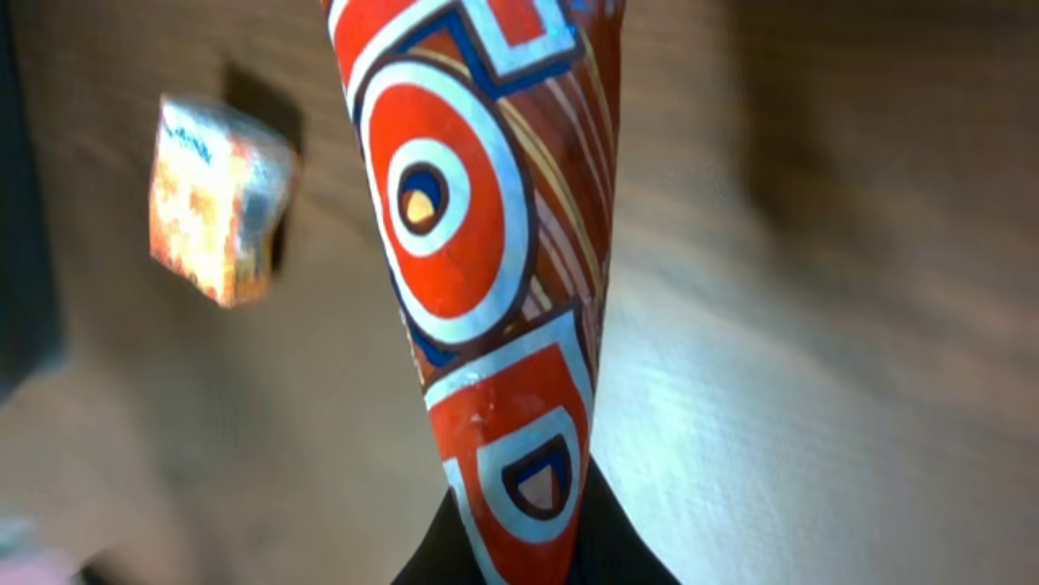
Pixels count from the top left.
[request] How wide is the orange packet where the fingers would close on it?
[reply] About 5.8 centimetres
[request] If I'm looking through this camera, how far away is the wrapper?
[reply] About 5.7 centimetres
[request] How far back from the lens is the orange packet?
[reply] About 21.6 centimetres
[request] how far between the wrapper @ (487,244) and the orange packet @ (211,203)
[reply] About 20.3 centimetres
